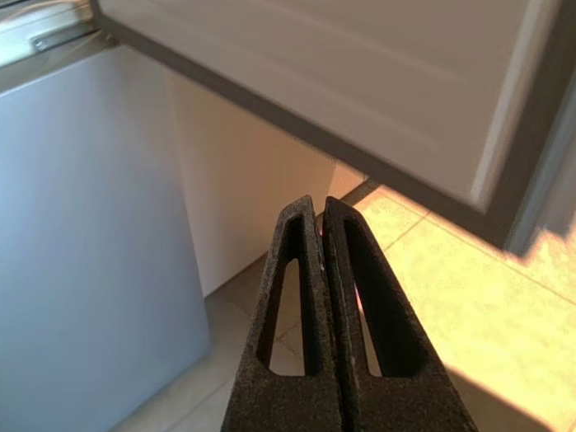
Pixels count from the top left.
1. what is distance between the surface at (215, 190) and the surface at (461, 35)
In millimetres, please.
785 millimetres
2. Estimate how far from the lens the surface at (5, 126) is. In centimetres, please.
62.3 centimetres
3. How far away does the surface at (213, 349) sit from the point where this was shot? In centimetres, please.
122.0 centimetres
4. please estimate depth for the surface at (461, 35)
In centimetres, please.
33.4 centimetres
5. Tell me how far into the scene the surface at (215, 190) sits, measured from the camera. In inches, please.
42.3 inches
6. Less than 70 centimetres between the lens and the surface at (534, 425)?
no
